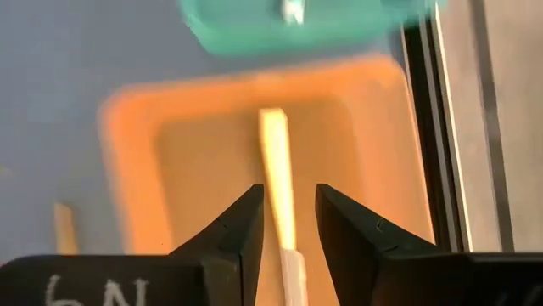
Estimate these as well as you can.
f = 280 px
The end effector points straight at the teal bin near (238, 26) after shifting 0.037m to the left and 0.073m up.
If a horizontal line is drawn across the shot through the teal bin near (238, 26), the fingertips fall below it.
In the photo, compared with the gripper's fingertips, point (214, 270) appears lower.
